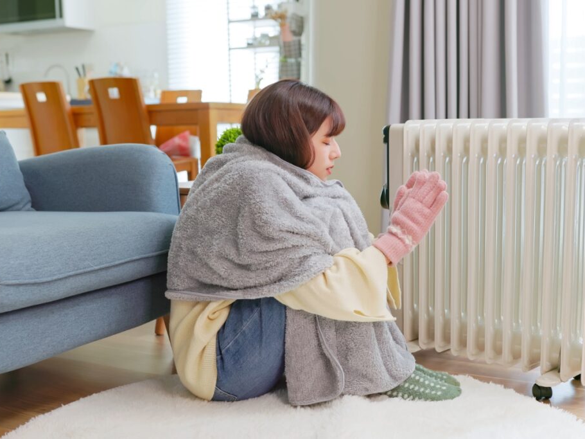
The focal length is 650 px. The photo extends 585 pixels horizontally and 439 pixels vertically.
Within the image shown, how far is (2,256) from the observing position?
4.09 feet

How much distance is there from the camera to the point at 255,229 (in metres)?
1.28

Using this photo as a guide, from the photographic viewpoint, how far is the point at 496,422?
4.38 feet

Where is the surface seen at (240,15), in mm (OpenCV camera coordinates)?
(-380, -1489, 4739)

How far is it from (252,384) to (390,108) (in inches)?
65.0

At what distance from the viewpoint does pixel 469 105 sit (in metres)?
2.65

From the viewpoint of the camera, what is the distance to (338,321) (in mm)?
1384

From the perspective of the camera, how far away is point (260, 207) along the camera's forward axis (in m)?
1.27

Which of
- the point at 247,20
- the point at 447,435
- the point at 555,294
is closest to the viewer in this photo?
the point at 447,435

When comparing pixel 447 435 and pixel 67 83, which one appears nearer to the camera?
pixel 447 435

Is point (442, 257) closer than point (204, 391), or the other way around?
point (204, 391)

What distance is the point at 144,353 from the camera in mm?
1982

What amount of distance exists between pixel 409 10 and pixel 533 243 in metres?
1.49

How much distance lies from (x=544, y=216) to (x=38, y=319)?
3.80 ft

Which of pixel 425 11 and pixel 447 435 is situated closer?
pixel 447 435

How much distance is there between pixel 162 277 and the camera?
1.67m

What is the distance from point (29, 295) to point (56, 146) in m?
2.47

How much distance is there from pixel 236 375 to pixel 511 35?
69.2 inches

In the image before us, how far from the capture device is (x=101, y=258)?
4.72 feet

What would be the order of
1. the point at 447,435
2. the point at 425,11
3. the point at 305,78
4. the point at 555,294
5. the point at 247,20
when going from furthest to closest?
the point at 247,20 → the point at 305,78 → the point at 425,11 → the point at 555,294 → the point at 447,435

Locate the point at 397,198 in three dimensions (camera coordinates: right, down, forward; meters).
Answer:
(0.24, -0.05, 1.47)

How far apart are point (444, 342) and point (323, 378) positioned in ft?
1.64

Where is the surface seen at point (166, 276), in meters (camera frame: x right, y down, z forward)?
(-0.32, 0.15, 1.65)
